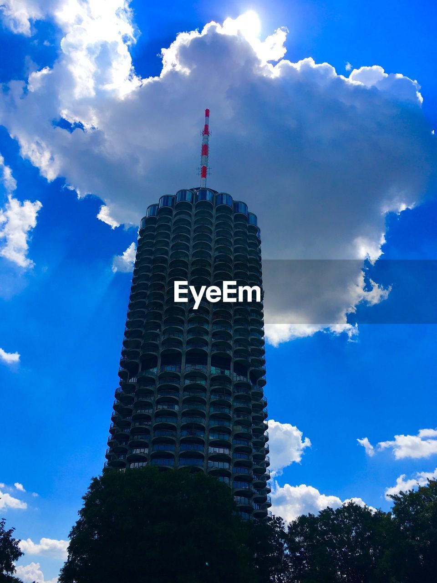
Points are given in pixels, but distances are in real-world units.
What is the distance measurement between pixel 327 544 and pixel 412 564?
1593 centimetres

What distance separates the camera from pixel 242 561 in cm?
5119

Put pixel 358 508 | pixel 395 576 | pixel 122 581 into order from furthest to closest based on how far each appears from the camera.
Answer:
pixel 358 508 → pixel 395 576 → pixel 122 581

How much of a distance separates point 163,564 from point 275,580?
27454 millimetres

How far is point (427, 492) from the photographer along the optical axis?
201 ft

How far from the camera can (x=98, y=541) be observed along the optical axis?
2000 inches

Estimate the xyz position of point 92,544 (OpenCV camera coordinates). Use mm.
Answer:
(-13563, 27297, 50750)

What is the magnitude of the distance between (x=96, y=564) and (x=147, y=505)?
746 cm

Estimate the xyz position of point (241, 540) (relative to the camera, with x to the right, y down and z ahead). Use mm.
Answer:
(2646, 28078, 53156)

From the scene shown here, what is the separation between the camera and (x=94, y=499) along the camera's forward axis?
2130 inches

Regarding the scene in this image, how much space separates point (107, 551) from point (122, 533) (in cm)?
220

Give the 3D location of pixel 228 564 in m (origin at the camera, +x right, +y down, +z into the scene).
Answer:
(1.07, 28.61, 49.38)

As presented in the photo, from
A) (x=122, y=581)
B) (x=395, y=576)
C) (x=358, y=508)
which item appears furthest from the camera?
(x=358, y=508)

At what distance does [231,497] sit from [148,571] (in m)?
13.6

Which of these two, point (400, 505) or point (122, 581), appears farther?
point (400, 505)

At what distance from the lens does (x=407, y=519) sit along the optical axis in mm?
60156

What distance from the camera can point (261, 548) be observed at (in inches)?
2564

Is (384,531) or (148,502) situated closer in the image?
(148,502)

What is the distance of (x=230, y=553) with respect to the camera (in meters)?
49.8

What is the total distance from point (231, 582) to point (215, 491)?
357 inches

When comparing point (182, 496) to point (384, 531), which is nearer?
point (182, 496)

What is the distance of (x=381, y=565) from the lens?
202 feet

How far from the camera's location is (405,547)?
186ft
